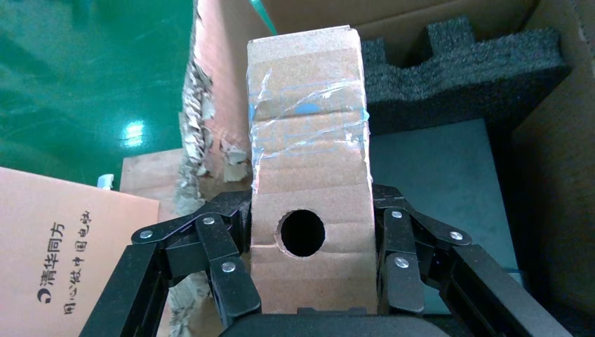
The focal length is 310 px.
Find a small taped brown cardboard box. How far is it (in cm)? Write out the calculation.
Location: (306, 95)
Edges: (254, 172), (369, 168)
Size in the image = √((369 - 254)² + (172 - 168)²) = 115 px
True size ≈ 5.0 cm
Depth = focal length · true size / size in the image = 310 · 5.0 / 115 = 13.5 cm
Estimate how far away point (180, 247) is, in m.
0.110
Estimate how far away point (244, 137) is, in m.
0.223
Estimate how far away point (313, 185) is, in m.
0.130
